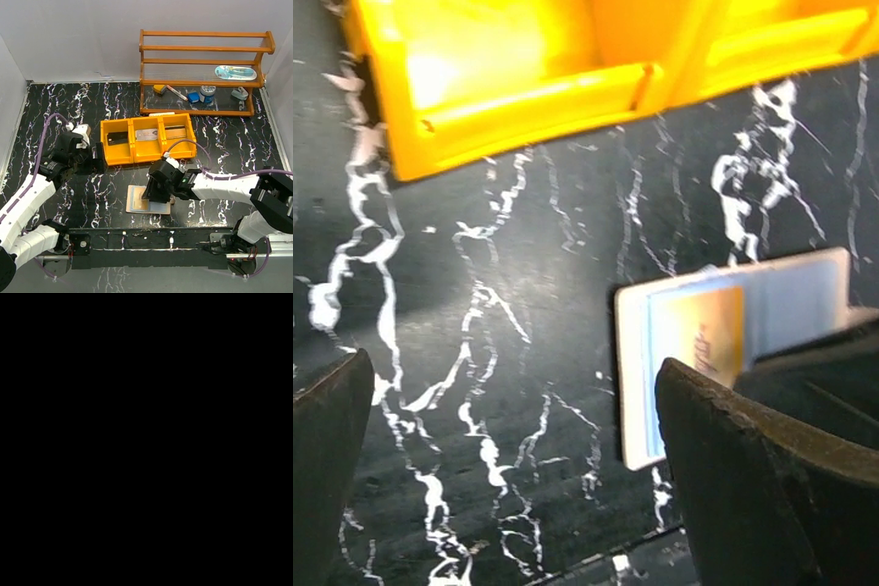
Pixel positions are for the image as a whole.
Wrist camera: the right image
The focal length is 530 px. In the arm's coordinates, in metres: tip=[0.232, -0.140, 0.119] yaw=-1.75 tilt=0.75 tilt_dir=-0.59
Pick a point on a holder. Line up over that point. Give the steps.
Holder: pixel (792, 295)
Going straight down, the gripper lands at: (434, 293)
Gap right in the picture ≈ 0.207 m
Gap up in the picture ≈ -0.013 m
Picture right, in the arm's axes = (cos(yaw), sin(yaw)) = (cos(-1.75), sin(-1.75)) = (-0.178, -0.984)
Picture up, in the arm's axes = (-sin(yaw), cos(yaw)) = (0.984, -0.178)
Move = gap right · picture right + gap up · picture up = 0.207 · (-0.178, -0.984) + (-0.013) · (0.984, -0.178) = (-0.050, -0.201) m
Target = tip + move = (0.232, -0.140) + (-0.050, -0.201) = (0.182, -0.341) m
Distance to move = √((-0.050)² + (-0.201)²) = 0.207 m
Lined up already (within 0.02 m)? 0.207 ≥ 0.02, so no
